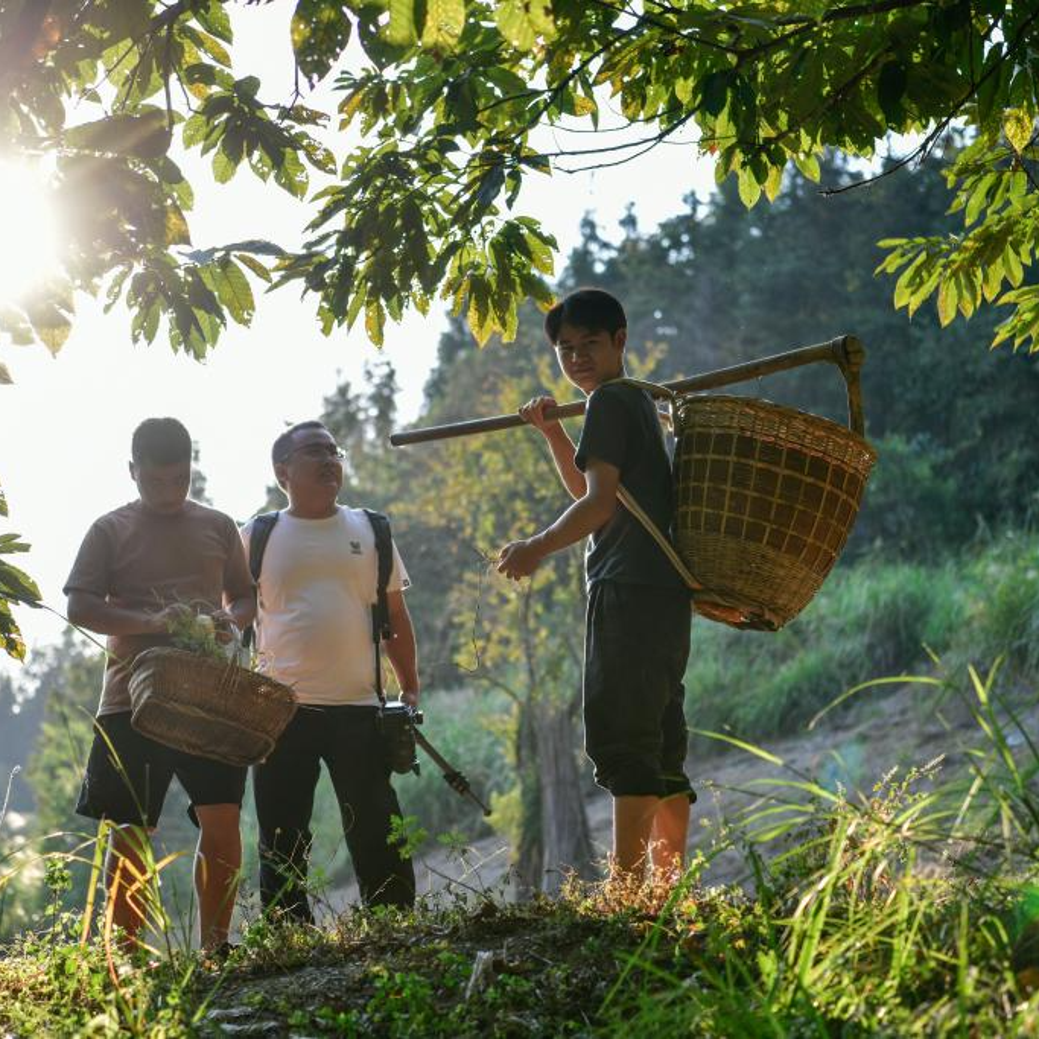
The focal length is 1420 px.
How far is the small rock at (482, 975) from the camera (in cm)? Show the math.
Opposite edges: (485, 950), (468, 1000)
Actual size ≈ 10.6 cm
Size in pixels = √((485 - 468)² + (1000 - 950)²) = 53 px
Depth = focal length × actual size / size in pixels = 1420 × 10.6 / 53 = 284.0 cm
